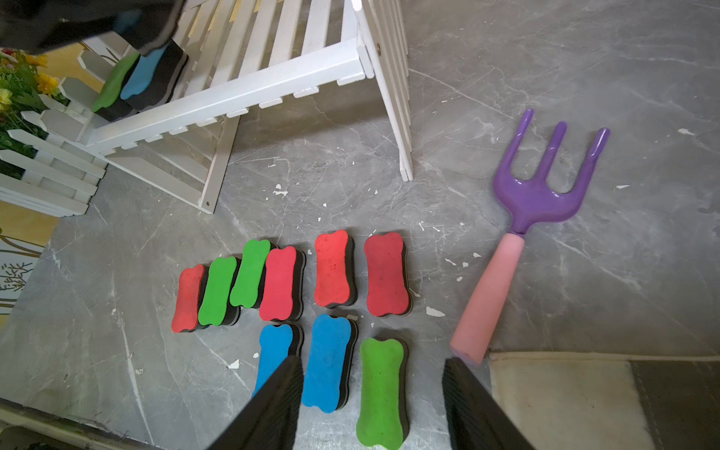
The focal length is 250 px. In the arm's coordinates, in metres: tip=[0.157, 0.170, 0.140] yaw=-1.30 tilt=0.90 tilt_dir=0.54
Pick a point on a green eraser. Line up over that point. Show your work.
Green eraser: at (383, 427)
Where the gripper would land: (420, 354)
Gap right in the picture ≈ -0.027 m
Gap up in the picture ≈ -0.046 m
Picture right, in the arm's axes = (cos(yaw), sin(yaw)) = (cos(-1.30), sin(-1.30)) = (0.267, -0.964)
Picture up, in the arm's axes = (-sin(yaw), cos(yaw)) = (0.964, 0.267)
Move = gap right × picture right + gap up × picture up = -0.027 × (0.267, -0.964) + (-0.046) × (0.964, 0.267) = (-0.052, 0.014) m
Goal = tip + move = (0.157, 0.170) + (-0.052, 0.014) = (0.105, 0.184) m
Distance to move = √((-0.052)² + 0.014²) = 0.054 m
Lined up to begin with (within 0.02 m)? 0.054 ≥ 0.02, so no
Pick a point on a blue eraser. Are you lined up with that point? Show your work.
Blue eraser: at (333, 330)
Where the gripper would land: (420, 354)
Gap right in the picture ≈ -0.073 m
Gap up in the picture ≈ 0.017 m
Picture right, in the arm's axes = (cos(yaw), sin(yaw)) = (cos(-1.30), sin(-1.30)) = (0.267, -0.964)
Picture up, in the arm's axes = (-sin(yaw), cos(yaw)) = (0.964, 0.267)
Move = gap right × picture right + gap up × picture up = -0.073 × (0.267, -0.964) + 0.017 × (0.964, 0.267) = (-0.003, 0.075) m
Goal = tip + move = (0.157, 0.170) + (-0.003, 0.075) = (0.154, 0.245) m
Distance to move = √((-0.003)² + 0.075²) = 0.075 m
Lined up (within 0.02 m)? 0.075 ≥ 0.02, so no
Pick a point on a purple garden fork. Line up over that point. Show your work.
Purple garden fork: at (533, 203)
Where the gripper would land: (420, 354)
Gap right in the picture ≈ 0.108 m
Gap up in the picture ≈ 0.115 m
Picture right, in the arm's axes = (cos(yaw), sin(yaw)) = (cos(-1.30), sin(-1.30)) = (0.267, -0.964)
Picture up, in the arm's axes = (-sin(yaw), cos(yaw)) = (0.964, 0.267)
Move = gap right × picture right + gap up × picture up = 0.108 × (0.267, -0.964) + 0.115 × (0.964, 0.267) = (0.140, -0.073) m
Goal = tip + move = (0.157, 0.170) + (0.140, -0.073) = (0.297, 0.097) m
Distance to move = √(0.140² + (-0.073)²) = 0.158 m
Lined up to begin with (within 0.02 m)? 0.158 ≥ 0.02, so no
